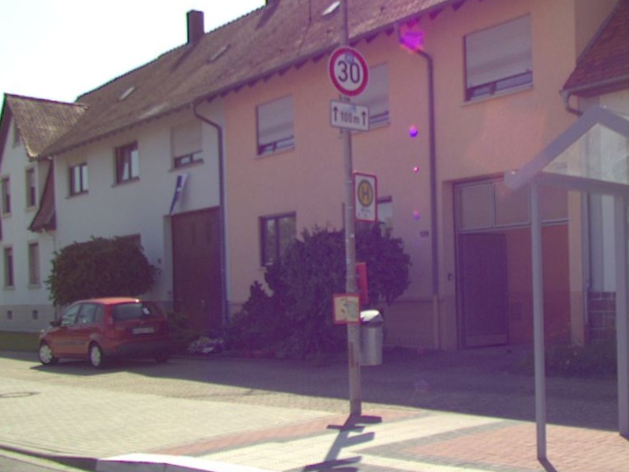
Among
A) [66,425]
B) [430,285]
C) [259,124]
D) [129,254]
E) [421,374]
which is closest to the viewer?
[66,425]

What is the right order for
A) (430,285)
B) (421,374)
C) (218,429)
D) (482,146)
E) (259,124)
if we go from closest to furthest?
(218,429) < (421,374) < (482,146) < (430,285) < (259,124)

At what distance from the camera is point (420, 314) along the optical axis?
18.0 m

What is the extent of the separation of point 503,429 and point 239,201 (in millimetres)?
15932

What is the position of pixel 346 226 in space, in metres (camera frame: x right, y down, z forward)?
(0.79, -0.20, 20.32)

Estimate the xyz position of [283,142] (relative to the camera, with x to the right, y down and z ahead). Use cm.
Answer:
(-72, -227, 2251)

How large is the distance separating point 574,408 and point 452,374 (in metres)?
4.40

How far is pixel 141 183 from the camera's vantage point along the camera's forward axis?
1142 inches

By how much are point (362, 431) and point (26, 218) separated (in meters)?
31.5

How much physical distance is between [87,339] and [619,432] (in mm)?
13151

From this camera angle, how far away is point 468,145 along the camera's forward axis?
16997 millimetres

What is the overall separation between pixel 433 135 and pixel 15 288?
26640mm

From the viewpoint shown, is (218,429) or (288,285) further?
(288,285)

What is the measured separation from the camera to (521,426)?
352 inches

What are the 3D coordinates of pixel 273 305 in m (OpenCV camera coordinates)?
(-0.88, 1.50, 19.46)

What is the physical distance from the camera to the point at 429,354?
17551 millimetres

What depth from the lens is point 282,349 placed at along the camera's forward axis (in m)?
18.8

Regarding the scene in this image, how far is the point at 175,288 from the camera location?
2782 cm

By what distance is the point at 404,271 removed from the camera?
16728 mm

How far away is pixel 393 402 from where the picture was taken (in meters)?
11.7

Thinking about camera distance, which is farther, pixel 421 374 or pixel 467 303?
pixel 467 303

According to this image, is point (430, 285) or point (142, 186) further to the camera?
point (142, 186)

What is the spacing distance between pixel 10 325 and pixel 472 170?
2853cm
